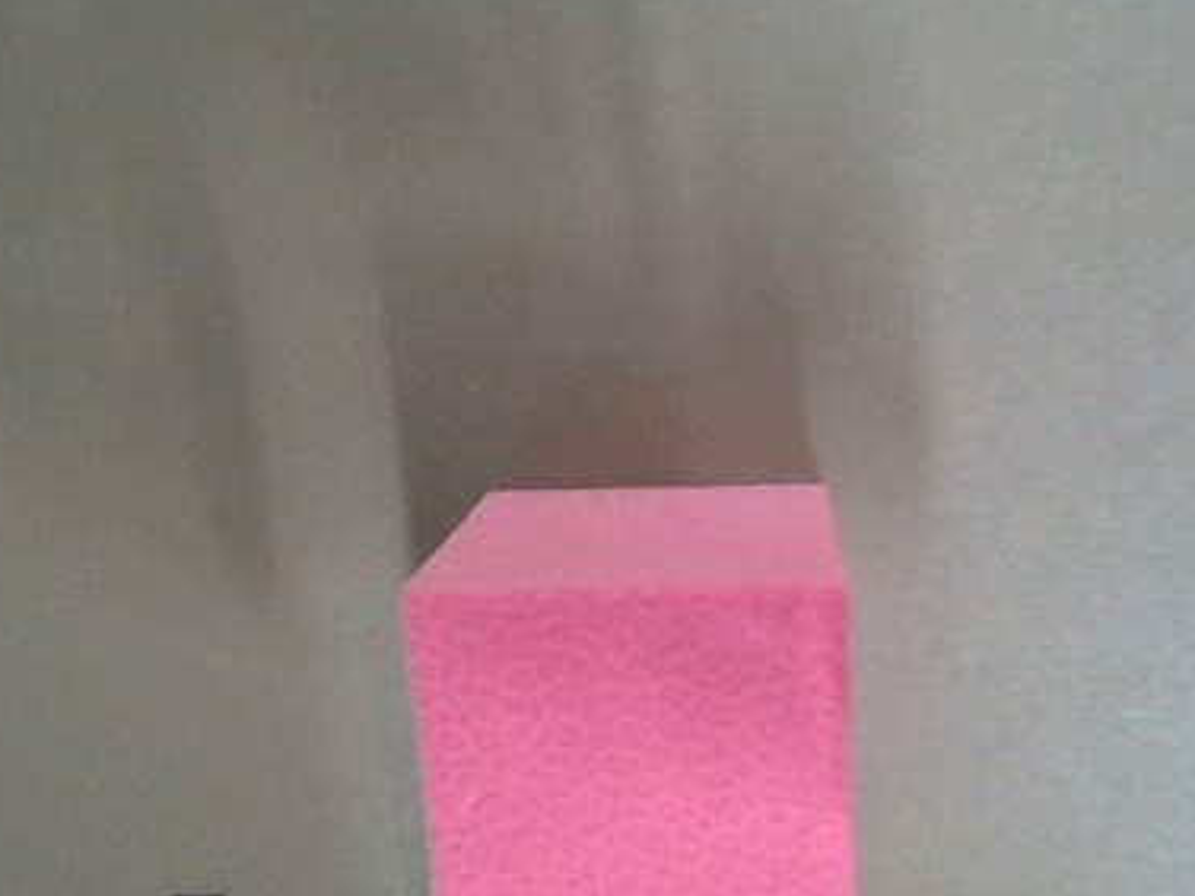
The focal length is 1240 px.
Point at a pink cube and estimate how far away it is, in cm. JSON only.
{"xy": [624, 649], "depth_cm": 16.0}
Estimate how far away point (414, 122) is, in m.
0.20
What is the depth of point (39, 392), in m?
0.23
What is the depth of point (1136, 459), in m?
0.20
